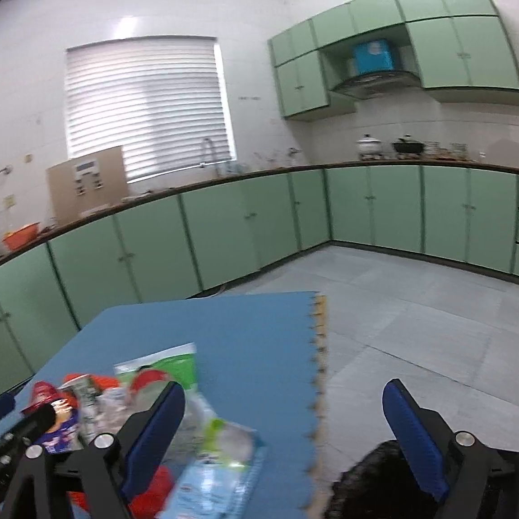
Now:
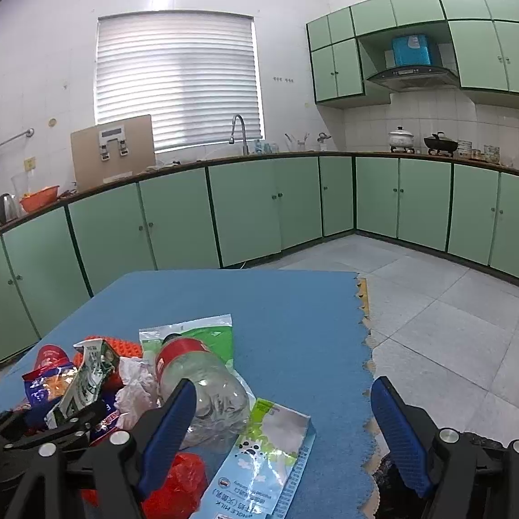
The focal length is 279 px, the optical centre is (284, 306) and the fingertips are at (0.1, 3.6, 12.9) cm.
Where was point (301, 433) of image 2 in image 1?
[250, 445]
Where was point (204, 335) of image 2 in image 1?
[170, 364]
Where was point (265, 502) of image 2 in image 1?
[221, 503]
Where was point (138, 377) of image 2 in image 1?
[113, 405]
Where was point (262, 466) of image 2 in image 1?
[217, 474]
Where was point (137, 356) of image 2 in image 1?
[114, 387]
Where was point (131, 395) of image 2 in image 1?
[108, 422]
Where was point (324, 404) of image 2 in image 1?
[275, 418]
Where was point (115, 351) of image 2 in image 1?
[98, 385]
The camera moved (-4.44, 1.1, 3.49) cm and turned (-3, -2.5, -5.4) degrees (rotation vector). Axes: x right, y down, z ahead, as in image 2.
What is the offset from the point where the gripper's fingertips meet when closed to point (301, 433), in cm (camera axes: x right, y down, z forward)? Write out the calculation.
Match in image 1: (250, 445)
Lens distortion: too large to triangulate
Estimated depth ≈ 19.3 cm
Right of the camera ≈ 1.3 cm
Down from the camera ≈ 9.5 cm
Offset = (right, down, depth) − fingertips = (1.3, 9.5, 19.3) − (0.1, 3.6, 12.9) = (1.2, 5.9, 6.4) cm
Would closing now pinch that exact spot? no
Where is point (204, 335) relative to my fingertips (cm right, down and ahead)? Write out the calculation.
Match in image 1: (170, 364)
Lens distortion: too large to triangulate
Estimated depth ≈ 31.8 cm
Right of the camera ≈ -9.4 cm
Down from the camera ≈ 3.4 cm
Offset = (right, down, depth) − fingertips = (-9.4, 3.4, 31.8) − (0.1, 3.6, 12.9) = (-9.5, -0.2, 18.9) cm
Would closing now pinch that exact spot? no
